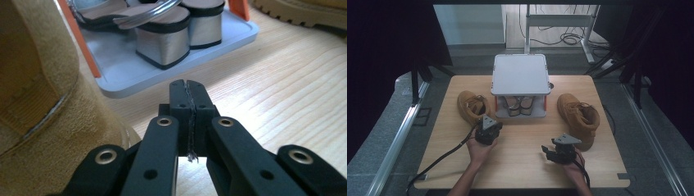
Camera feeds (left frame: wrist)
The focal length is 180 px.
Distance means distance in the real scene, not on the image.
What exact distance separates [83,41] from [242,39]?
0.657ft

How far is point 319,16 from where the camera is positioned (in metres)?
0.263

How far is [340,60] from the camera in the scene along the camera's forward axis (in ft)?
0.777

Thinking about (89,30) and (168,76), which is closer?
(168,76)

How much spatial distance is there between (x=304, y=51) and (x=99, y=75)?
274 mm

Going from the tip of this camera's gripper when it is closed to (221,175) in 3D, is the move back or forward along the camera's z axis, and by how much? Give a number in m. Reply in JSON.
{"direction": "back", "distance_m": 0.035}

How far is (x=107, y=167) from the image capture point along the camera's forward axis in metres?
0.056

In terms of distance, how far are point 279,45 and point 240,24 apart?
0.064m

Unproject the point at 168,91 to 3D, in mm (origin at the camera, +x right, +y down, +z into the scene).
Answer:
(-6, -7, 198)

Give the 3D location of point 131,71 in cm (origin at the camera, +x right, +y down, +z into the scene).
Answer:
(-4.9, -3.1, 20.6)

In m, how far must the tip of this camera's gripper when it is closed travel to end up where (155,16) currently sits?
0.074

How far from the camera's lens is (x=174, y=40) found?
184 mm

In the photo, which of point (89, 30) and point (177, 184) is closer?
point (177, 184)

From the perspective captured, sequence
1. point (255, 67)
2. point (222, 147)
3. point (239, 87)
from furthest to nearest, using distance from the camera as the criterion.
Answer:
point (255, 67), point (239, 87), point (222, 147)

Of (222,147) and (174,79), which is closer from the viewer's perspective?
(222,147)

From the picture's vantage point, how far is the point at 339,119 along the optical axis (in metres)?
0.180

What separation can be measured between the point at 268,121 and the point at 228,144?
0.137 m

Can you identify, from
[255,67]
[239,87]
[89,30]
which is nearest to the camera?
[239,87]

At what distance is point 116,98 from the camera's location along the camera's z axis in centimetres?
19.1

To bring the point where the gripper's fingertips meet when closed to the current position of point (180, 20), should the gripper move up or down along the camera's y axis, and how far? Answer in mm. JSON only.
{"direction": "up", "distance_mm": 71}

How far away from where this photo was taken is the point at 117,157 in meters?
0.060

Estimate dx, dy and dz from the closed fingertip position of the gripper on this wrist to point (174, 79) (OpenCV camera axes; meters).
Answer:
(-0.004, -0.017, 0.103)

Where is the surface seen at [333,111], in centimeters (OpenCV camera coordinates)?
(16.9, 1.4, 18.6)

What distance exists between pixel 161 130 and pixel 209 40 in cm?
18.2

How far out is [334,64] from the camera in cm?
23.1

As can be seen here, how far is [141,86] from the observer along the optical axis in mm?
196

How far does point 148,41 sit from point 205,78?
0.257ft
